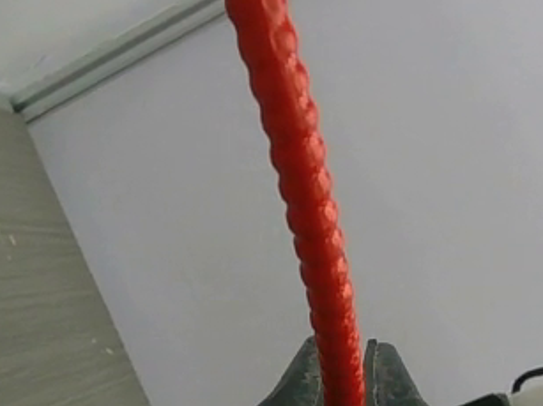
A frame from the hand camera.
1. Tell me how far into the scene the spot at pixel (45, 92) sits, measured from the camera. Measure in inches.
34.0
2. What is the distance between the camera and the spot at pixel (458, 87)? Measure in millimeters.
763
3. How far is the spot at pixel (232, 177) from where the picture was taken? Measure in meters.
0.821
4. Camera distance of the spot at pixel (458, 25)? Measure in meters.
0.767
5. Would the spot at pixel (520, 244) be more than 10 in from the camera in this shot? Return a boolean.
true
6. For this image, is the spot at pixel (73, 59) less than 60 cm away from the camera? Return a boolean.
false
